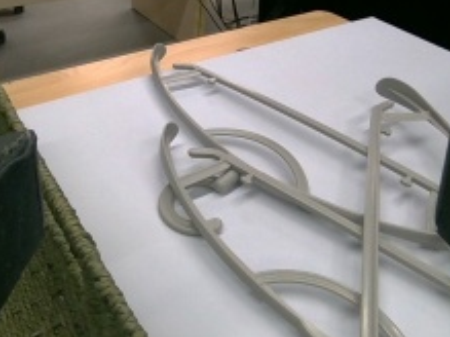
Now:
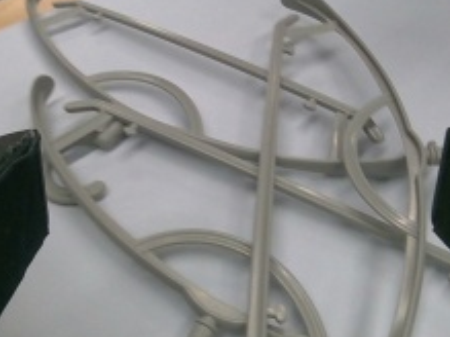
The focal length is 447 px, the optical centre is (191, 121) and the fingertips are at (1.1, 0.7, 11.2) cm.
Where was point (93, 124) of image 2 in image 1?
[212, 170]
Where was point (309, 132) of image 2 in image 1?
[403, 206]
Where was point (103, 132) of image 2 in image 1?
[220, 178]
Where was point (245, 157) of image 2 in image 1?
[349, 218]
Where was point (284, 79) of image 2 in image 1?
[382, 155]
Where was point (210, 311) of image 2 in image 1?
out of view
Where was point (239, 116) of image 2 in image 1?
[338, 183]
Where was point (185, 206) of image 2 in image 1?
[295, 252]
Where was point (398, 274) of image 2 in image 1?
out of view
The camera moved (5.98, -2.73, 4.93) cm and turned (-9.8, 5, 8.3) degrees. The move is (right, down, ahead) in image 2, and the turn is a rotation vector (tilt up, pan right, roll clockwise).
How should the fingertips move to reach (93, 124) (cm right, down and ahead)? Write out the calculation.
Match in image 1: (212, 170)
Lens distortion: small
Without the rotation = (212, 170) rotated by (9.8, -5, -8.3) degrees = (174, 93)
Disparity in x = 174 - 93 = 81 px
Pixels from centre = 174 - 191 = -17 px
Depth = (focal length * move right - pixels from centre * move ahead) / disparity = (447 * 5.98 - (-17) * 4.93) / 81 = (2673.06 - (-83.81)) / 81 = 2756.87 / 81 = 34.0 cm
Right of the camera = (x - centre x) * depth / focal length = (93 - 191) * 34.0 / 447 = -7.5 cm
Down from the camera = (y - centre y) * depth / focal length = (124 - 121) * 34.0 / 447 = 0.2 cm
From the fingertips = (right, down, depth) - fingertips = (-7.5, 0.2, 34.0) - (1.1, 0.7, 11.2) = (-8.6, -0.5, 22.8) cm
Would closing now pinch that exact spot? no
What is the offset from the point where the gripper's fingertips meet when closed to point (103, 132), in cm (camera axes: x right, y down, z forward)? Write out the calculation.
Match in image 1: (220, 178)
Lens distortion: small
Without the rotation = (220, 178) rotated by (9.8, -5, -8.3) degrees = (183, 99)
Disparity in x = 183 - 103 = 80 px
Pixels from centre = 183 - 191 = -8 px
Depth = (focal length * move right - pixels from centre * move ahead) / disparity = (447 * 5.98 - (-8) * 4.93) / 80 = (2673.06 - (-39.44)) / 80 = 2712.5 / 80 = 33.9 cm
Right of the camera = (x - centre x) * depth / focal length = (103 - 191) * 33.9 / 447 = -6.7 cm
Down from the camera = (y - centre y) * depth / focal length = (132 - 121) * 33.9 / 447 = 0.8 cm
From the fingertips = (right, down, depth) - fingertips = (-6.7, 0.8, 33.9) - (1.1, 0.7, 11.2) = (-7.8, 0.1, 22.7) cm
Would closing now pinch that exact spot? no
